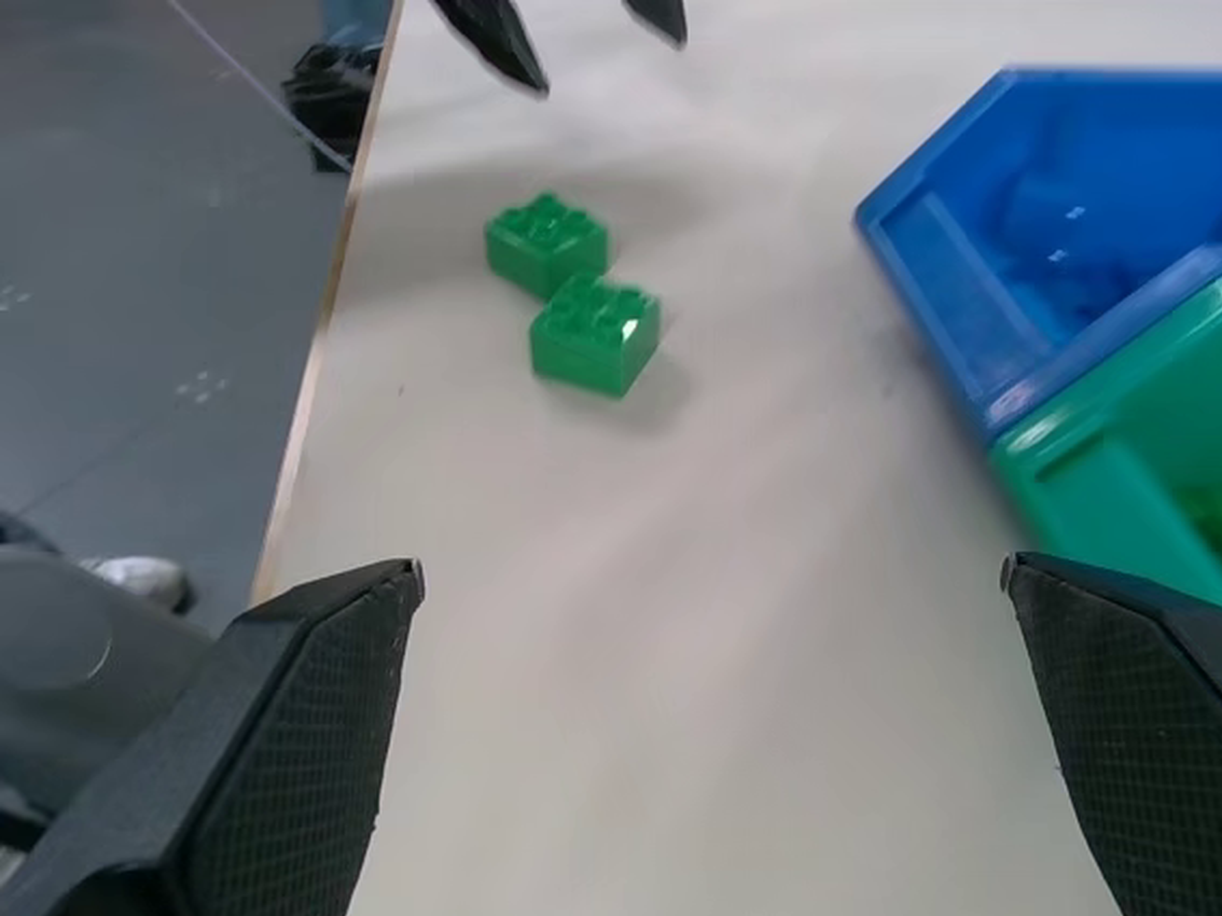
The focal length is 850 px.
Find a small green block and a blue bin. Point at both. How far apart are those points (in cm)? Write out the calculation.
Small green block: at (544, 242), depth ≈ 28.6 cm
Blue bin: at (1080, 199), depth ≈ 28.5 cm
Difference in the image plane ≈ 18.2 cm
Depth difference = 28.6 − 28.5 = 0.1 cm
Total distance = √(difference in the image plane² + depth difference²) = √(18.2² + 0.1²) = 18.2 cm
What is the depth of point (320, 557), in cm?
21.8
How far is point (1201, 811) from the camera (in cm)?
6.6
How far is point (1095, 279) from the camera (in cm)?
28.8
